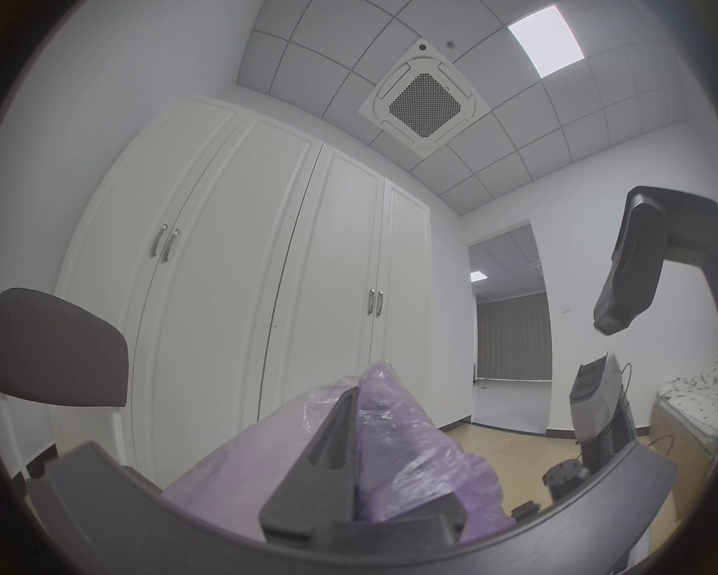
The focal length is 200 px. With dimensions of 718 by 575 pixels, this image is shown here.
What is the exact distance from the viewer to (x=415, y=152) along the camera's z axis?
1.925m

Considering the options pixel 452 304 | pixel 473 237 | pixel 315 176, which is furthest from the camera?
pixel 473 237

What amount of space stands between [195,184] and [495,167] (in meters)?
2.786

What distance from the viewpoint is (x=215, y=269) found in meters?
0.532

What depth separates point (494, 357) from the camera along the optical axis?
574.8 centimetres

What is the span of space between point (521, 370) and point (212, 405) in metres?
7.439

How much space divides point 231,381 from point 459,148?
2.647m

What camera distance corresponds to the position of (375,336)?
31.98 inches

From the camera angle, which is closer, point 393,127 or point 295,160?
point 295,160

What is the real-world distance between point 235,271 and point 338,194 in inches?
22.09

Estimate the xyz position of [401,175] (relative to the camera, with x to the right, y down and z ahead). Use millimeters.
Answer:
(502, -1353, 2167)

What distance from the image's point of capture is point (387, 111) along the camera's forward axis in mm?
1497

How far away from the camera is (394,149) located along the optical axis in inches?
77.01

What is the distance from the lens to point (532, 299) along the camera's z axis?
199.67 inches

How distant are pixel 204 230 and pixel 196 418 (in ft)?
1.897

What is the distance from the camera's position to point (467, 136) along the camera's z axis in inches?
62.46

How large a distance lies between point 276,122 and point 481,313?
792.0 centimetres

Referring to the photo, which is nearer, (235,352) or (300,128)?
(235,352)

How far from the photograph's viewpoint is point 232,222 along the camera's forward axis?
0.583m

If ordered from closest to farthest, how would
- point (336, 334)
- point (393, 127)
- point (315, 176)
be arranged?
point (336, 334) → point (315, 176) → point (393, 127)

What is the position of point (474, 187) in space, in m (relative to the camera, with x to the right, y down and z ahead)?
(1.543, -1.345, 2.245)

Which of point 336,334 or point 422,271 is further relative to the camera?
point 422,271

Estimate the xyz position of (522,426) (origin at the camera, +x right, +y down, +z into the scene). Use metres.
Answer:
(1.929, 1.627, 1.579)
